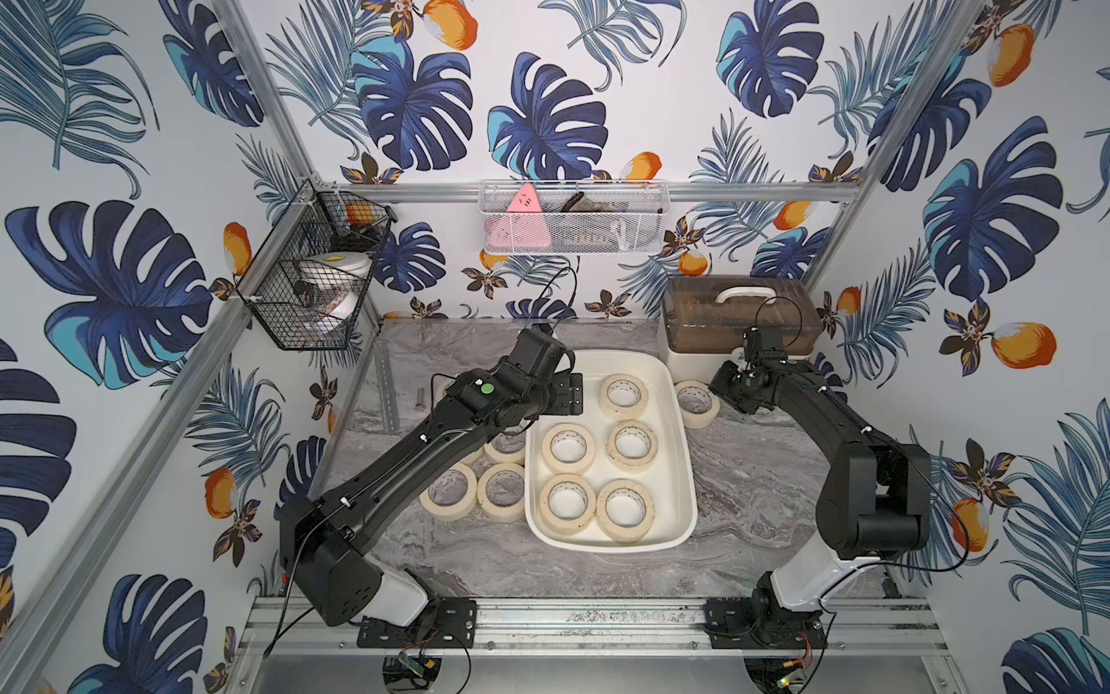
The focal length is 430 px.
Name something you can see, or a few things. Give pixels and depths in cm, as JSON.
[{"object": "cream tape roll", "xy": [632, 446], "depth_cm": 97.5}, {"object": "cream tape roll", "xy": [568, 447], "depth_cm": 97.3}, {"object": "white object in black basket", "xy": [326, 281], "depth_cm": 82.3}, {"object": "pink triangle in basket", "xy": [524, 226], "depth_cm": 89.9}, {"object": "black wire basket", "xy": [309, 277], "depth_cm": 82.0}, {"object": "perforated metal DIN rail", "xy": [382, 351], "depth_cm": 117.7}]
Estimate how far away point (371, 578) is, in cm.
45.1
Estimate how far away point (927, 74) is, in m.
0.768
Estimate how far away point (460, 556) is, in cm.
84.2
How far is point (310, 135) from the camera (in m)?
0.867
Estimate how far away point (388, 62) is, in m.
0.773
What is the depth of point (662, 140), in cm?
87.9
